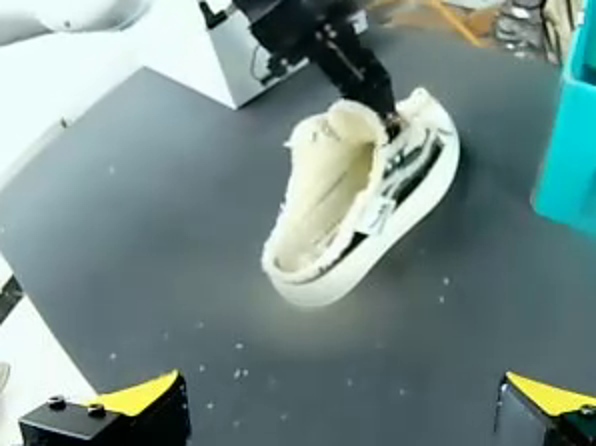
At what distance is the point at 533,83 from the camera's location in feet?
1.630

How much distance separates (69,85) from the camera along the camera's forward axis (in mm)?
1388

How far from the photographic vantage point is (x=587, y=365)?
0.264 metres

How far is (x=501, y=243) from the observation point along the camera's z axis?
35.7 cm

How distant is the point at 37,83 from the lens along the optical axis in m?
1.296

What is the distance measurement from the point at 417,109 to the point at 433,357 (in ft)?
0.753

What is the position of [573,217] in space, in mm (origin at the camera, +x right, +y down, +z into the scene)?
(256, -7, 337)

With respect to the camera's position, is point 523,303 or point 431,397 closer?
point 431,397

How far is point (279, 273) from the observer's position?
0.338 metres

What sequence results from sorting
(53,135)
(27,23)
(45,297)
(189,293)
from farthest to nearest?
(53,135) > (45,297) > (189,293) > (27,23)

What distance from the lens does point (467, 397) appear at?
0.918 ft

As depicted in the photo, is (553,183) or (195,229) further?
(195,229)

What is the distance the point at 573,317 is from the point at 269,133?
1.354 feet

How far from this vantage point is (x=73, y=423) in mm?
69

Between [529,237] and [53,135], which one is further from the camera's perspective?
[53,135]

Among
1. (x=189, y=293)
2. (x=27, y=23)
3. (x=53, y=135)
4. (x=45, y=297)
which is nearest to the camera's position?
(x=27, y=23)

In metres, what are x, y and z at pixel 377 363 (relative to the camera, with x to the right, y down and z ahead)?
(0.061, 0.110, 0.316)

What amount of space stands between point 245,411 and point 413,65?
513mm

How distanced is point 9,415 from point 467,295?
1634 mm

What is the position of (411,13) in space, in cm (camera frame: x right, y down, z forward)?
(63.9, -125.7, 223.1)

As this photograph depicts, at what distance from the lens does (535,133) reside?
0.436 metres

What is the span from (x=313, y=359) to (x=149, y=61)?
2.177 ft

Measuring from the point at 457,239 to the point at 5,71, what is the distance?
1.575 m
